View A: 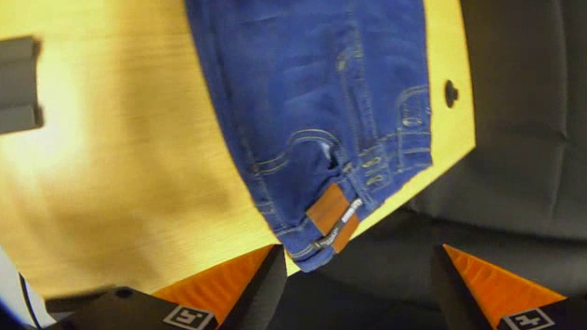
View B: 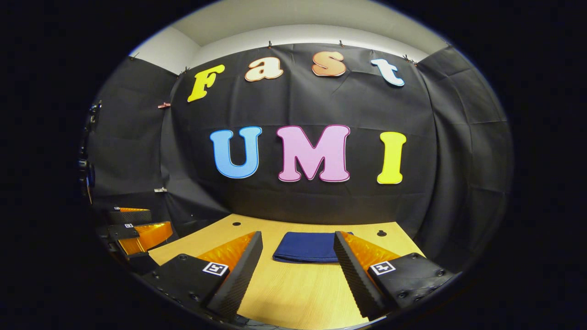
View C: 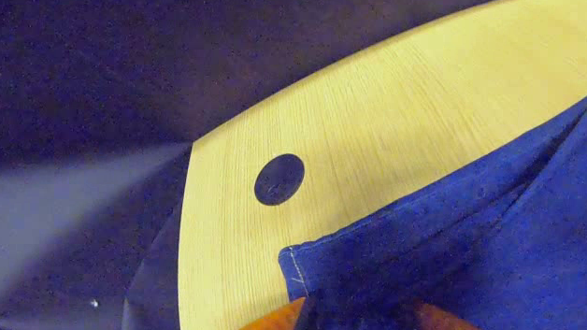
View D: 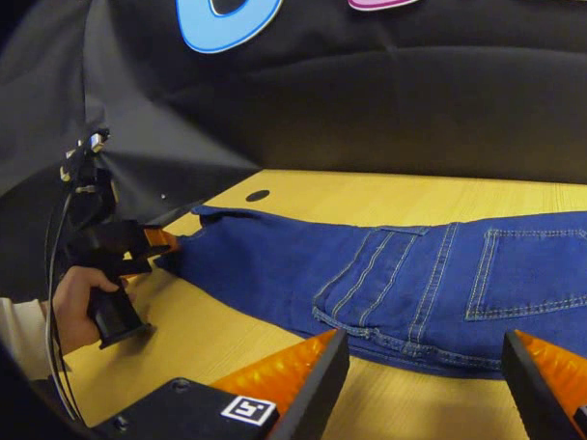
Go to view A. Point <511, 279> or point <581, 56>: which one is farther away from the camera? point <581, 56>
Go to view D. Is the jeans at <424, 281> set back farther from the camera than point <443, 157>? nope
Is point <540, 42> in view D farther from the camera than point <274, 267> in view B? nope
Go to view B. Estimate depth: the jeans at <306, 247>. 54.0 centimeters
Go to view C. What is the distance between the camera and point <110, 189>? 32.3 centimeters
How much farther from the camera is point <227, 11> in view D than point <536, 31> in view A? 11.9 centimeters
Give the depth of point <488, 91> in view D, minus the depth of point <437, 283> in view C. 15.5 centimeters
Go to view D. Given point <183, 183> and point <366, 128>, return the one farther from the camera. point <183, 183>
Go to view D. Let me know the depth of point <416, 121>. 41.3 centimeters
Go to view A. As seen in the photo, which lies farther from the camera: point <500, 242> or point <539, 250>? point <500, 242>
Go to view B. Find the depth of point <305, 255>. 49.2 centimeters
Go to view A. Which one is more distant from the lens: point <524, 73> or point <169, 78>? point <524, 73>
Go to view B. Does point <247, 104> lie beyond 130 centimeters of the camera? nope
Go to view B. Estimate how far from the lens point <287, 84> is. 67.5 centimeters
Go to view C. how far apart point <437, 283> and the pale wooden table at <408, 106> 16.3 centimeters
